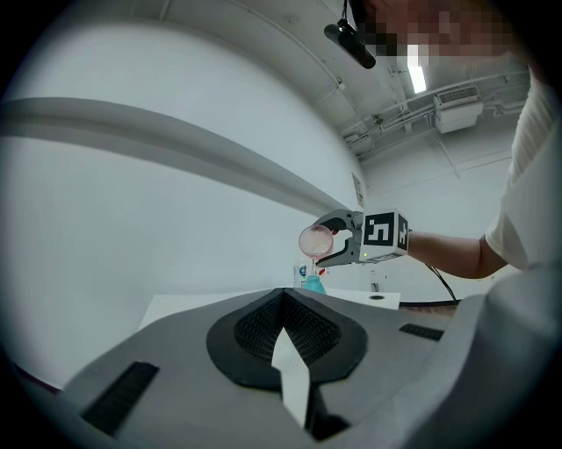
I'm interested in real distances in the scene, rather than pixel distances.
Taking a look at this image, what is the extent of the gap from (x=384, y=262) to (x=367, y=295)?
84.27 inches

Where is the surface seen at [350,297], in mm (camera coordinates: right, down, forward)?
(301, 320, 494)

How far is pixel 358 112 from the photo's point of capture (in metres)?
1.640

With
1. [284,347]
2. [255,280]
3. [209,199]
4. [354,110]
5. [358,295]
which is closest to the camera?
[284,347]

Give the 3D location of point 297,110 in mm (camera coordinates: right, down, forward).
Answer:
(168, -1194, 1141)

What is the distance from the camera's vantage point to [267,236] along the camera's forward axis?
834 millimetres

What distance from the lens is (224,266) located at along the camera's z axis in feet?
2.048

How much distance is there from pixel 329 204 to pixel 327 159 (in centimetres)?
50.9

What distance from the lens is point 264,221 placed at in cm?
84.0

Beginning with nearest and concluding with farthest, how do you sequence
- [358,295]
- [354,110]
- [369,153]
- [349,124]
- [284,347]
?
1. [284,347]
2. [358,295]
3. [354,110]
4. [349,124]
5. [369,153]

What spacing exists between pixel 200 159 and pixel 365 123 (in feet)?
8.662

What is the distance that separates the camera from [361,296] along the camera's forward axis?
1.596ft

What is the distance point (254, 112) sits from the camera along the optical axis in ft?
2.401

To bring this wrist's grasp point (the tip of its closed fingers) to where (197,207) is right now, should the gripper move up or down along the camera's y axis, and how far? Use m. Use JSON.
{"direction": "up", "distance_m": 0.136}

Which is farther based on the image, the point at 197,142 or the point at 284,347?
the point at 197,142

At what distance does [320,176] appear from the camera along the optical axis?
44.22 inches

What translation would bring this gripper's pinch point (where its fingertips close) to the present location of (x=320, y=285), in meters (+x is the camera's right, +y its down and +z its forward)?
(0.069, 0.066, 0.128)

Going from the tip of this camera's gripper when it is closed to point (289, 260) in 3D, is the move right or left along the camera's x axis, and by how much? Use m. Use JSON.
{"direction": "right", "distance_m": 0.049}

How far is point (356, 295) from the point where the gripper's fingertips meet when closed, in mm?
608

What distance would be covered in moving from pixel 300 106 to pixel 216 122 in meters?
1.221

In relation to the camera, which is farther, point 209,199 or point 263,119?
point 263,119

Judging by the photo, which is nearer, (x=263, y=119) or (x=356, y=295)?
(x=356, y=295)

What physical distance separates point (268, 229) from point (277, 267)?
260 millimetres

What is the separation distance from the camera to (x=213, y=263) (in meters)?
0.594

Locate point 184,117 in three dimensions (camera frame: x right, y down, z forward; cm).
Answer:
(-45.0, -49.7, 43.7)

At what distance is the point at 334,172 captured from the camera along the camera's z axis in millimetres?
1378

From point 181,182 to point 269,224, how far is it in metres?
0.558
